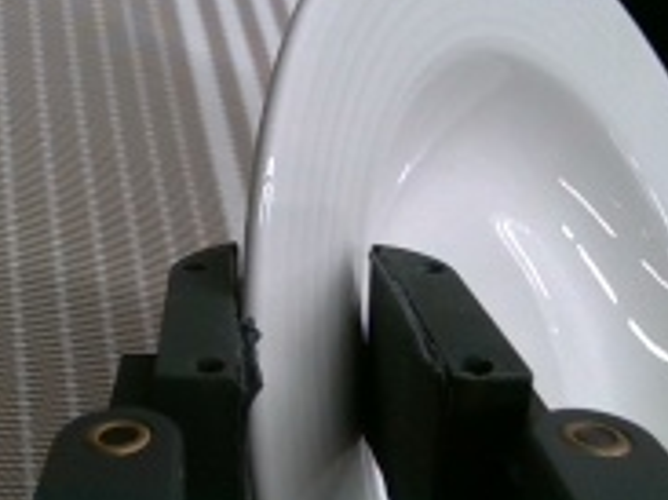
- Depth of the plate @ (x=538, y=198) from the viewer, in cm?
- about 19.8 centimeters
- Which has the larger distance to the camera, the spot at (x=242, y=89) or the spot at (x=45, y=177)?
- the spot at (x=242, y=89)
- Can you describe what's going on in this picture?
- A black two-fingered gripper has its jaws on either side of the rim of a shiny white dish. The dish has a wide rim and a recessed centre that reflects streaks of light. A striped, woven-looking surface in grey-brown and white fills the left side.
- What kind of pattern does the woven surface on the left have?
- Light and darker stripes
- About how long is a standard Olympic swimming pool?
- 50 metres
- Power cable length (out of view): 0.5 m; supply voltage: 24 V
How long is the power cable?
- The power cable is 0.5 m long.
